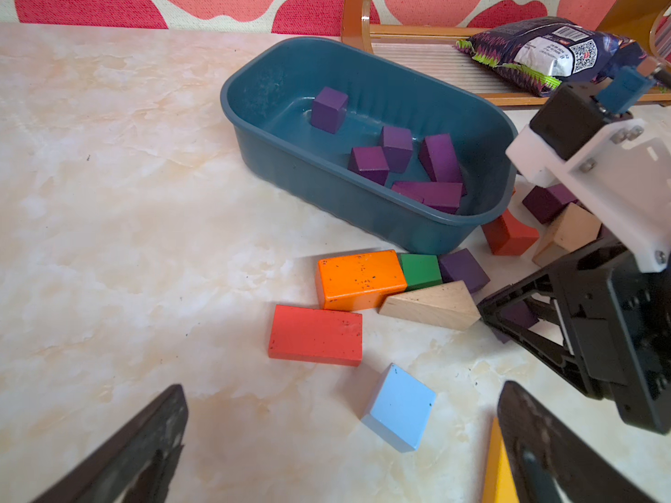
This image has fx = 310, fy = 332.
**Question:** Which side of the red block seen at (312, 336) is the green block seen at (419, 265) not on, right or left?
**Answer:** left

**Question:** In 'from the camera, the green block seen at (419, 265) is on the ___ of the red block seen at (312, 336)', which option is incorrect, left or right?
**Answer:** left

